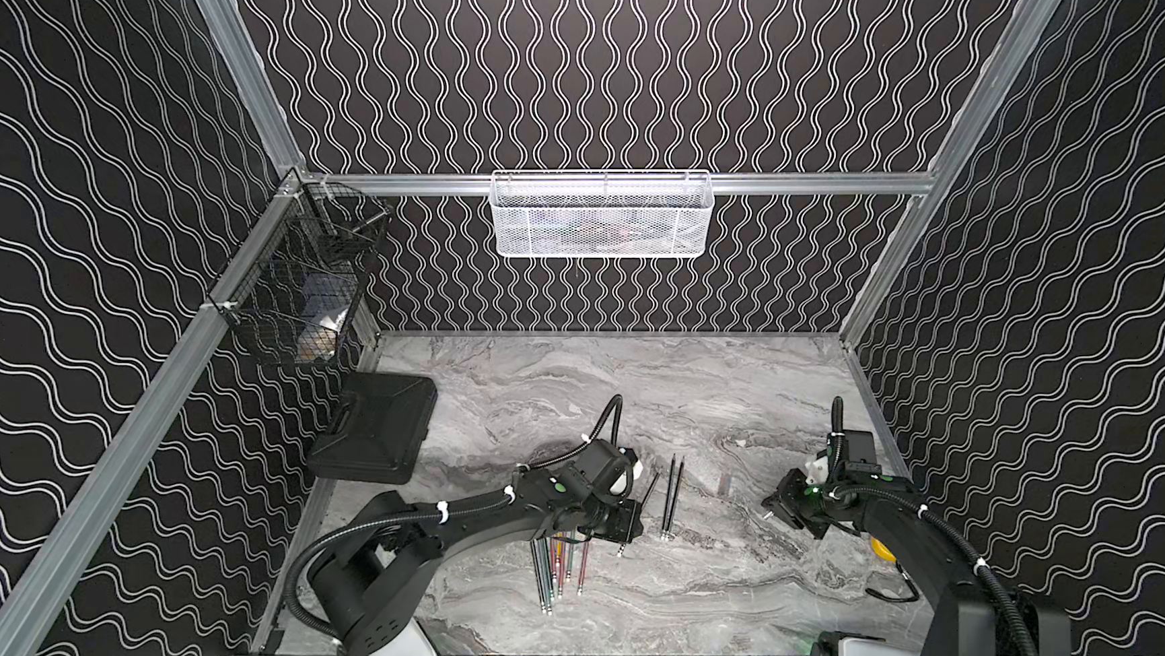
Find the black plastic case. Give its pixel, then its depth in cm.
(383, 418), 100.5 cm
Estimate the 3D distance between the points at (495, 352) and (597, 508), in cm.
59.2
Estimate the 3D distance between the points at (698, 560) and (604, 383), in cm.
43.4
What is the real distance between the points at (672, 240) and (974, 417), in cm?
60.1
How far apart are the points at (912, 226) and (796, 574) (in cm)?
71.7
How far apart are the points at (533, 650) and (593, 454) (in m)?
0.355
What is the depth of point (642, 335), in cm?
126.2
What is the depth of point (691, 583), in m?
0.862
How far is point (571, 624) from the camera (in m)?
0.820
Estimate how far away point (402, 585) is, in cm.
44.2
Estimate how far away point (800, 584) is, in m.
0.861
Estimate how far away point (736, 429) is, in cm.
106.0
